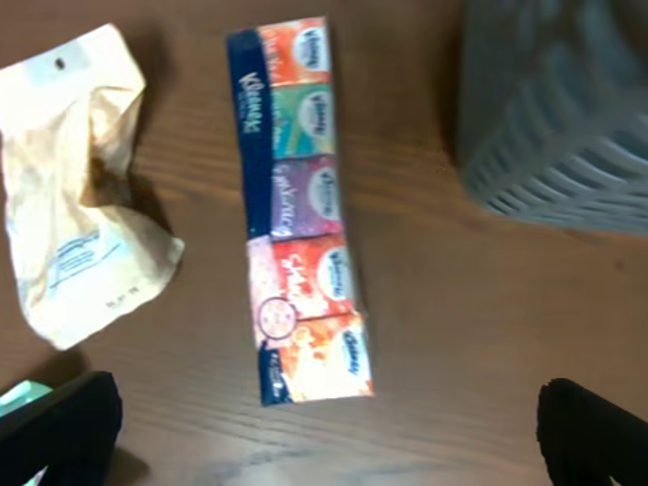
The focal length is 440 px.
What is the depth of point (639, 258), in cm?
34.6
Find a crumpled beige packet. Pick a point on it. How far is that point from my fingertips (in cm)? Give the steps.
Where the fingertips would meet: at (324, 399), depth: about 9.5 cm
Crumpled beige packet: at (76, 191), depth: about 29.6 cm
Ahead = object depth - fingertip depth = 29.6 - 9.5 = 20.1 cm
Right of the fingertips: about -17.0 cm
Down from the fingertips: about -7.0 cm
Distance = sqrt(ahead^2 + right^2 + down^2) = sqrt(20.1^2 + (-17.0)^2 + (-7.0)^2) = 27.2 cm
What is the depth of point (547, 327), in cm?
33.9
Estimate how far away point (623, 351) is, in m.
0.337
